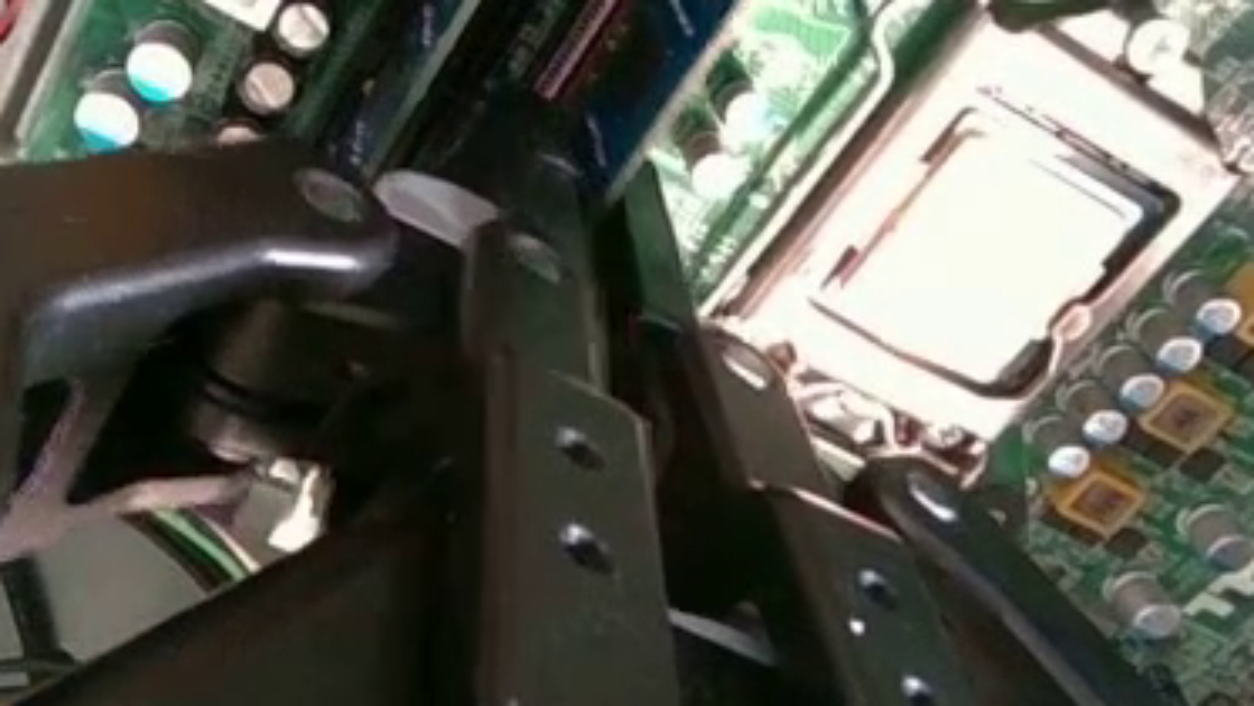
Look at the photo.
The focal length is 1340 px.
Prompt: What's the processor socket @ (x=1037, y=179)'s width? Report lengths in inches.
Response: 2.2 inches

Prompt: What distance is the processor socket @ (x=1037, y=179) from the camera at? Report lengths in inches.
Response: 6.8 inches

